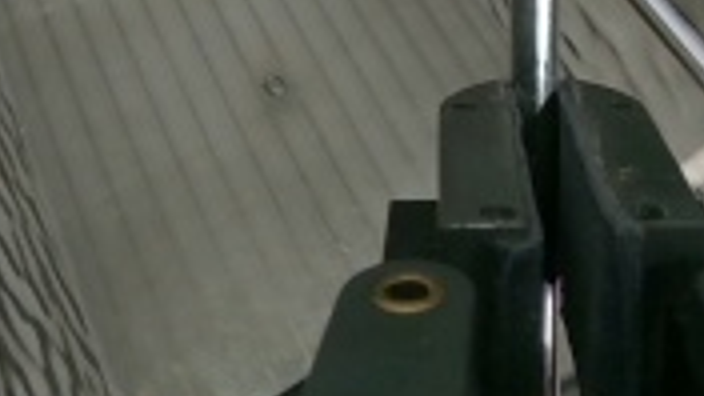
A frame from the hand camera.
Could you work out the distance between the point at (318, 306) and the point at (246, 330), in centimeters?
roughly 2.0 centimeters
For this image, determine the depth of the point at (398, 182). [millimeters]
roughly 259 millimeters
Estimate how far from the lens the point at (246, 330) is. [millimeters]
roughly 247 millimeters
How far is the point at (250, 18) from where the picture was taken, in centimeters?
roughly 28.8 centimeters
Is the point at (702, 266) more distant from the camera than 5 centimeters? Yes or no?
yes
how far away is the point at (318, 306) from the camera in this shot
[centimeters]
roughly 24.7 centimeters
